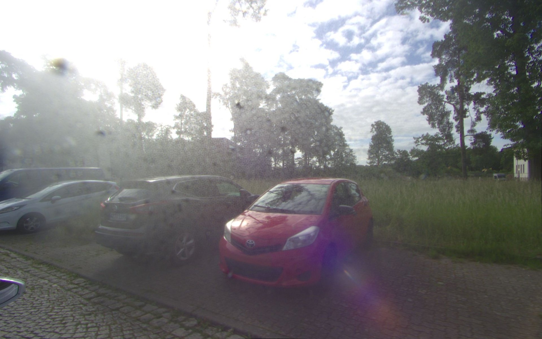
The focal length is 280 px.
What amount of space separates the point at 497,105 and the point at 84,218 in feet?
109

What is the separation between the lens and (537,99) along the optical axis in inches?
872

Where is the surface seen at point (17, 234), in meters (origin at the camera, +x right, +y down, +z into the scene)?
(-7.25, 1.63, 7.92)

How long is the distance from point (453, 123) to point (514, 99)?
2002cm

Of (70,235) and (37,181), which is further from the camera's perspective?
(37,181)

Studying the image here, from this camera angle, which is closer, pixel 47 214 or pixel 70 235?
pixel 70 235

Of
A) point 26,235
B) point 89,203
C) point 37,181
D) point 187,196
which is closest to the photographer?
point 187,196

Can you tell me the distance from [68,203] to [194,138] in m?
62.7

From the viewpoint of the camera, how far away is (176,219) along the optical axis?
4.80 metres

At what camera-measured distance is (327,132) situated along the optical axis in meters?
51.0

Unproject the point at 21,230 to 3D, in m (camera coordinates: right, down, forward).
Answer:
(-7.51, 1.62, 8.32)

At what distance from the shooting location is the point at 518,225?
18.6 ft

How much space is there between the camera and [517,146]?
21.8 metres

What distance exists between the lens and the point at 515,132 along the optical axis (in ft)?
79.5

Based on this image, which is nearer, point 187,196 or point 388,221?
point 187,196

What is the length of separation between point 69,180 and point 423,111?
4435cm

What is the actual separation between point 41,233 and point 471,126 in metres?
45.6

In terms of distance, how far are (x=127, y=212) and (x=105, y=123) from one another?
245 feet

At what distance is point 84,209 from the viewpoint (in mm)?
9404

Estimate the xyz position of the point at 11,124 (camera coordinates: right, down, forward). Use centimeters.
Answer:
(-2696, -504, 2881)

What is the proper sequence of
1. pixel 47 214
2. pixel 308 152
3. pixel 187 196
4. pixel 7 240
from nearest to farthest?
pixel 187 196, pixel 7 240, pixel 47 214, pixel 308 152

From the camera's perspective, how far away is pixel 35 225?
8293 mm

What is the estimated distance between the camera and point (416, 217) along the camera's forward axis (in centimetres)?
657
